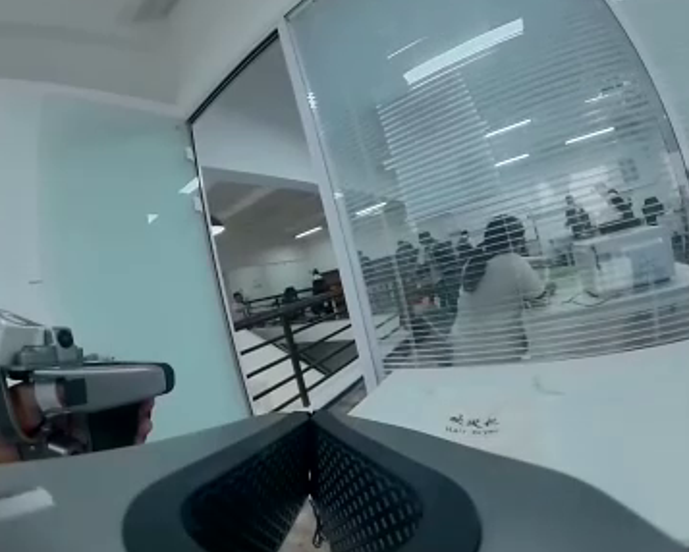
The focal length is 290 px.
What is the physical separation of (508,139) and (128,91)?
198.3 centimetres

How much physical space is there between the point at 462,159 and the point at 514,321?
49.9 cm

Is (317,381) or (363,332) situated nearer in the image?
(363,332)

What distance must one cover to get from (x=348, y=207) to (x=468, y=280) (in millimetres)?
489

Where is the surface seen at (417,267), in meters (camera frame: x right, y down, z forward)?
(0.240, -0.028, 0.949)

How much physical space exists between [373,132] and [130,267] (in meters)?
1.309

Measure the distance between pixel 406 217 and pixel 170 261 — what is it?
1253 mm

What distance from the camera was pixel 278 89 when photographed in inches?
53.67

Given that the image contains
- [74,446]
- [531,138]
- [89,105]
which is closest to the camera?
[74,446]

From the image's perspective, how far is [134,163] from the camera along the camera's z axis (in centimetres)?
132.4

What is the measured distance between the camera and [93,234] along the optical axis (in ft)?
3.722

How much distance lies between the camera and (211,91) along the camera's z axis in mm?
1391

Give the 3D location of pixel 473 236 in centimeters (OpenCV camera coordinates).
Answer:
(38.5, -11.7, 83.7)

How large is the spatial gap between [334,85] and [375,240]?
621 millimetres

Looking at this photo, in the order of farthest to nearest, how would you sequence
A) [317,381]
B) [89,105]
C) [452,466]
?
[317,381], [89,105], [452,466]

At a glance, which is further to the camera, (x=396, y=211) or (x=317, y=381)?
(x=317, y=381)

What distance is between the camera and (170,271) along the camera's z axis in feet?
4.662

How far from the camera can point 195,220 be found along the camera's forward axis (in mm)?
1574

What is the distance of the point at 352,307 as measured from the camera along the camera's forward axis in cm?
107.5

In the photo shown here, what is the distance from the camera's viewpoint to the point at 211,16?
1.290 m

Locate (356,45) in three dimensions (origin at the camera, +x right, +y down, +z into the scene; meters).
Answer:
(0.060, -0.863, 0.930)

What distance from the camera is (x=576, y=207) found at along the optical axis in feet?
2.185

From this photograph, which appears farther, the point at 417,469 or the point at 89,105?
the point at 89,105
